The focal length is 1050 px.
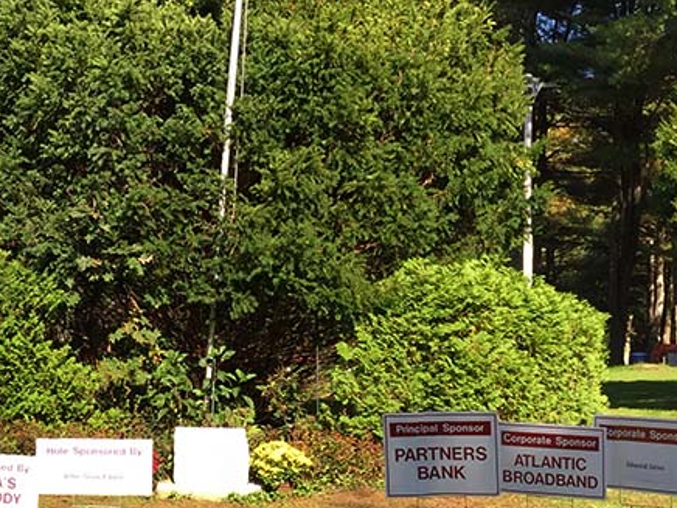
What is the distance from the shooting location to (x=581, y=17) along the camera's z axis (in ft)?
108

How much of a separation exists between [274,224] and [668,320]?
41102 mm

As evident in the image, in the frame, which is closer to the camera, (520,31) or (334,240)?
(334,240)

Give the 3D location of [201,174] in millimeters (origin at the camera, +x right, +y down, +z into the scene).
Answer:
(-1507, -867, 11312)

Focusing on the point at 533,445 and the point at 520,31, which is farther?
the point at 520,31

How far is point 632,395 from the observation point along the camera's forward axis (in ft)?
64.5

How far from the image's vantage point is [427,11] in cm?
1272

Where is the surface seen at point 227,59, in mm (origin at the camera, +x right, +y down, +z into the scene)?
(-1252, -2181, 11581)

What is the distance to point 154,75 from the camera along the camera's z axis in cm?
1140

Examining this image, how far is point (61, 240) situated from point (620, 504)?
639cm

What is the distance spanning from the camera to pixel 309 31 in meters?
11.6

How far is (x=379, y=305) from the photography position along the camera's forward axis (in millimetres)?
11329

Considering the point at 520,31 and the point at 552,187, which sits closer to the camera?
the point at 552,187

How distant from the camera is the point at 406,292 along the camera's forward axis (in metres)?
11.2

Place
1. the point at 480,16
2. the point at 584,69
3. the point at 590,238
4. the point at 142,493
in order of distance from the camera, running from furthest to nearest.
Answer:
1. the point at 590,238
2. the point at 584,69
3. the point at 480,16
4. the point at 142,493

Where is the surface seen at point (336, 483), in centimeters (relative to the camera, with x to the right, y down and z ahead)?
(-4, 231, 1079)

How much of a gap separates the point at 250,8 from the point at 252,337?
3.82m

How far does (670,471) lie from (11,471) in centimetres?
486

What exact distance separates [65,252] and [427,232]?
13.1 feet

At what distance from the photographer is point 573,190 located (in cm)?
4352

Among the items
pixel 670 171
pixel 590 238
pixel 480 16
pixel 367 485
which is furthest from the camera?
pixel 590 238

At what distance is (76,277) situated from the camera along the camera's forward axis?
11695 millimetres

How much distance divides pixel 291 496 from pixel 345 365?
164 centimetres
